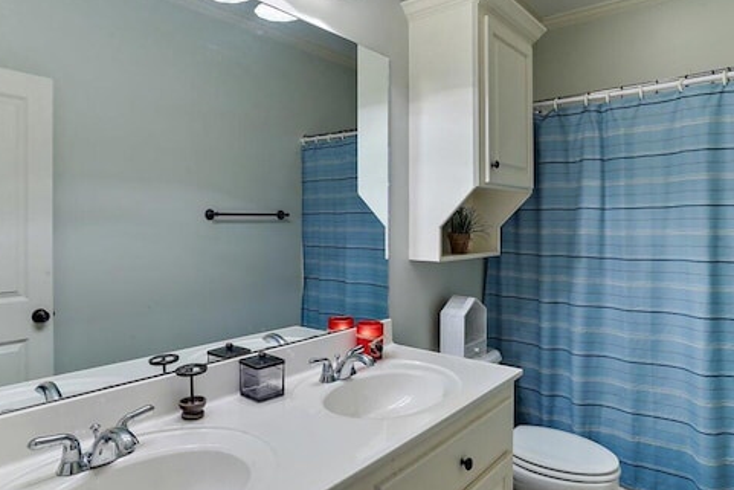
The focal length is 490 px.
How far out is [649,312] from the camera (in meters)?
2.15

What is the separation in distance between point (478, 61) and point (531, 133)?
515 millimetres

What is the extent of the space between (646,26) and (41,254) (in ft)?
9.56

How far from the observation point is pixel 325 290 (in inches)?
65.4

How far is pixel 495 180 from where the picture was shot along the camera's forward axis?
185cm

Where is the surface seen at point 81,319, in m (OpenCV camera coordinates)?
(-0.63, 0.16, 1.06)

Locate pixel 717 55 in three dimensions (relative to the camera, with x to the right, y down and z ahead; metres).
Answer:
(1.70, -0.92, 2.41)

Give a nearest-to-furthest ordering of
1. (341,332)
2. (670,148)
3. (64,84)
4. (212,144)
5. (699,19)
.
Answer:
(64,84)
(212,144)
(341,332)
(670,148)
(699,19)

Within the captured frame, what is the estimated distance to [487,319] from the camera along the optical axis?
8.26 ft

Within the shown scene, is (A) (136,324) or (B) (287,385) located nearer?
(A) (136,324)

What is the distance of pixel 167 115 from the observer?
1.18 meters

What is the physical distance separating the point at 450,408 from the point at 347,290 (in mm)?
618

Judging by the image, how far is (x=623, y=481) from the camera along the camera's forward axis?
225cm

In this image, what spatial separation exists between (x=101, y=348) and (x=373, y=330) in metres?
0.84

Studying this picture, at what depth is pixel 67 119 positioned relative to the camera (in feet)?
3.28

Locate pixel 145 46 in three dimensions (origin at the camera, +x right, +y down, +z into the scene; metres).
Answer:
(-0.54, -0.48, 1.13)

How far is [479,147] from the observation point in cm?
177

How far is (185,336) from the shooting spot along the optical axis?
1.25 m

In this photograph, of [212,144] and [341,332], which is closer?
[212,144]

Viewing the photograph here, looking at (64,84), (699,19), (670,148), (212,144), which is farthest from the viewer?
(699,19)

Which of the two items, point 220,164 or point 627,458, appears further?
point 627,458

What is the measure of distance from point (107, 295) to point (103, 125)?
386 millimetres

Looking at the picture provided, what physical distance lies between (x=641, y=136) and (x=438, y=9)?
1056mm
